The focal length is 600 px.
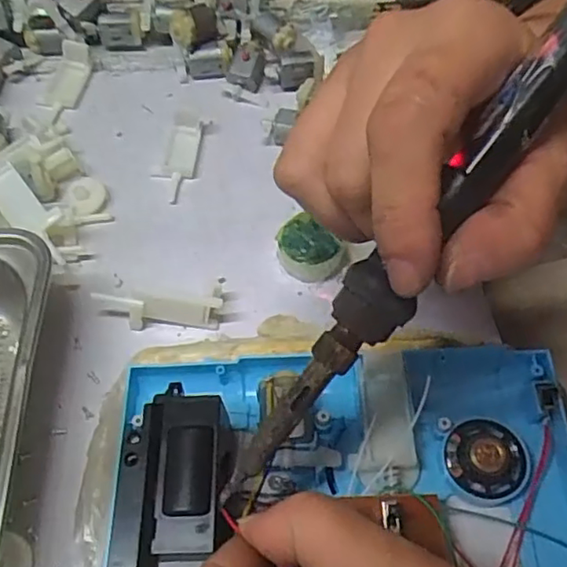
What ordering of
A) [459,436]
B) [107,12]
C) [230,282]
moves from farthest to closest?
1. [107,12]
2. [230,282]
3. [459,436]

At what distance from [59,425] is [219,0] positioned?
277mm

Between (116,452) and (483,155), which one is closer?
(483,155)

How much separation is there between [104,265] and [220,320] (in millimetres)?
69

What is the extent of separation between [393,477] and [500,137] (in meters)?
0.12

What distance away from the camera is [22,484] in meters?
0.24

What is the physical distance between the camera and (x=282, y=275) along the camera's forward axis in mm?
308

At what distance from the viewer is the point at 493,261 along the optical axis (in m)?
0.17

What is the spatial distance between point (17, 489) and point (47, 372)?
0.05 meters

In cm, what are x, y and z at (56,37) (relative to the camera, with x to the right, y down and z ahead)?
(-14.1, -15.3, 38.2)

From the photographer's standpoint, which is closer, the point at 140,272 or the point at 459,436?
the point at 459,436

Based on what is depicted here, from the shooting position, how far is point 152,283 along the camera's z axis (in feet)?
0.99

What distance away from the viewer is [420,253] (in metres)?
0.16

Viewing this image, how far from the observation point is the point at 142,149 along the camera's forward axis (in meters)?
0.35

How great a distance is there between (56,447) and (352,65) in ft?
0.64

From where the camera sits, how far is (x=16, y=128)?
356mm

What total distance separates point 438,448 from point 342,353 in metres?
0.08

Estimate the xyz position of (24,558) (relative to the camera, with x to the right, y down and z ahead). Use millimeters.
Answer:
(-100, 107, 229)

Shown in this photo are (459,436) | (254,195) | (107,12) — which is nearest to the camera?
(459,436)

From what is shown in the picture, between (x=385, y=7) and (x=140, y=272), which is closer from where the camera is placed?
(x=140, y=272)

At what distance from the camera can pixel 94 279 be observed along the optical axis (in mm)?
305

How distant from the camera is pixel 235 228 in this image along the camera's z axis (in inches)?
12.74

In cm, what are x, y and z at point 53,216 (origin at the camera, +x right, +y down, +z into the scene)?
(-11.3, -3.3, 29.8)
